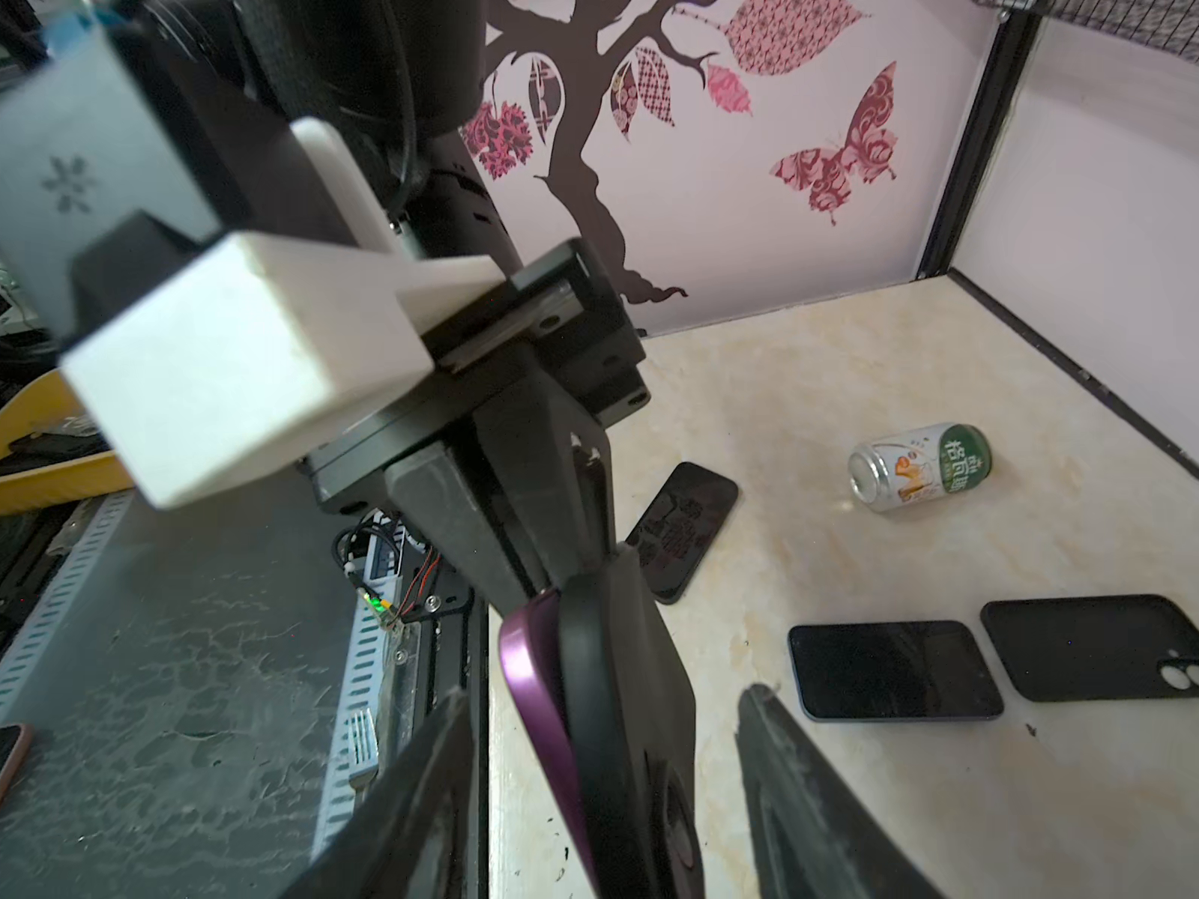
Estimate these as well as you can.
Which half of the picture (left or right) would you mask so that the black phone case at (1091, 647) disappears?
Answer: Right.
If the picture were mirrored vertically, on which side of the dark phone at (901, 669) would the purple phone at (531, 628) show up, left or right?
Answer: Left.
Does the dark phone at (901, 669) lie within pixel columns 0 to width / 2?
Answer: No.
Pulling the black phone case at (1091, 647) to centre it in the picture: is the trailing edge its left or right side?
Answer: Right.
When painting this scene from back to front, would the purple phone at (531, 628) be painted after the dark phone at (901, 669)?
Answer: Yes.
